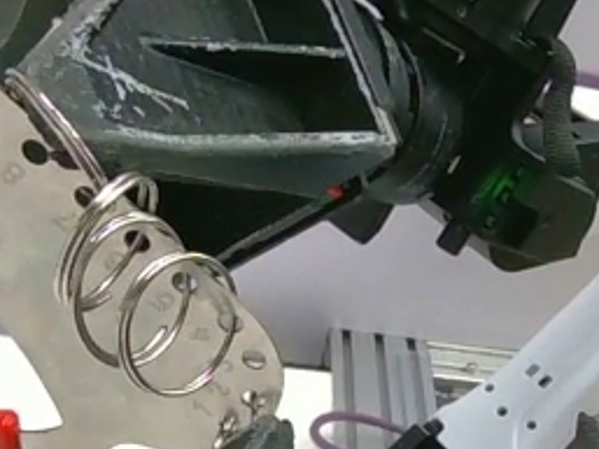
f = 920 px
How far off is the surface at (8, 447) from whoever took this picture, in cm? 18.3 cm.
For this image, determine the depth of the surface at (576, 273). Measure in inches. 31.4 in.
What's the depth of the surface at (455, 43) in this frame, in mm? 295 mm.
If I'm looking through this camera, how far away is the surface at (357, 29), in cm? 21.6 cm.
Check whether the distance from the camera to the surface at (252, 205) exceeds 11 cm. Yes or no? Yes.
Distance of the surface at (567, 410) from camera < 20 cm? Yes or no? No.
